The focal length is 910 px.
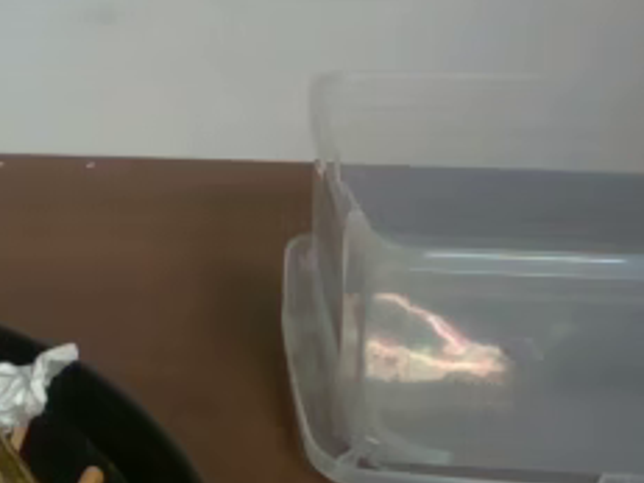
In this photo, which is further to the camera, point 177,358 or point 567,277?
point 177,358

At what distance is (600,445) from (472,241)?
0.520 feet

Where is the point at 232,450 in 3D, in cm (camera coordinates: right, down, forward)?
(-3.7, 8.5, 36.9)

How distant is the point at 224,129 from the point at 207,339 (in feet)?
0.72

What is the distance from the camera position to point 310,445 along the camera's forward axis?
14.46 inches

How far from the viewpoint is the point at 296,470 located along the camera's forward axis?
1.189 ft

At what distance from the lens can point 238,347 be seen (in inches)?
17.02

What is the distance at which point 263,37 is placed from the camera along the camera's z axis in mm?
590

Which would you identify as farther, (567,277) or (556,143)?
(556,143)

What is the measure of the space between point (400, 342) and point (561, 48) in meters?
0.34

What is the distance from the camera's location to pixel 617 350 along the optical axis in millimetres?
340

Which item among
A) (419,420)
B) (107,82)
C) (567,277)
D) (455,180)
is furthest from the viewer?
(107,82)

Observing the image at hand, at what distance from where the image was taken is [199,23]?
22.89 inches

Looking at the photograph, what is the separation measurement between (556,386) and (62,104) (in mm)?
382

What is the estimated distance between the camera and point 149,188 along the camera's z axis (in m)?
0.58

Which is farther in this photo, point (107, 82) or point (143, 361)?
point (107, 82)

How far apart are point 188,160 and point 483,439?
0.32m

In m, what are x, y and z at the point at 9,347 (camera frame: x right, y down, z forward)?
(-0.134, 0.046, 0.374)

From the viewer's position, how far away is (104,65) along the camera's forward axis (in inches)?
23.13

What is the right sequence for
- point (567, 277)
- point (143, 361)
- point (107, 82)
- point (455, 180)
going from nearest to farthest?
point (567, 277) → point (143, 361) → point (455, 180) → point (107, 82)

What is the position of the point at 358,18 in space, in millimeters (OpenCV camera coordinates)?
(19, -139, 591)

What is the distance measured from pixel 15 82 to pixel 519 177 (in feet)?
1.05

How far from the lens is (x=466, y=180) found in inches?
19.65
